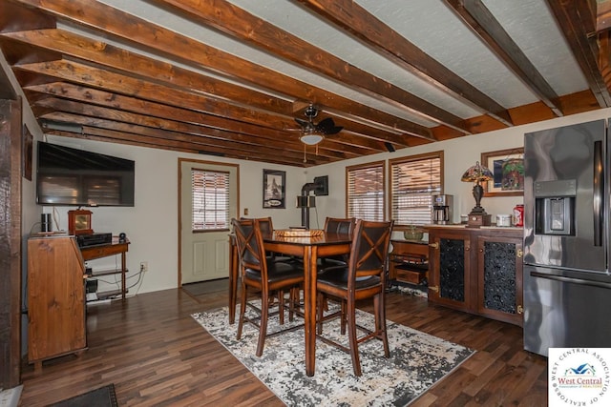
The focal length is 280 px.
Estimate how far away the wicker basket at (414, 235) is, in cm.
423.4
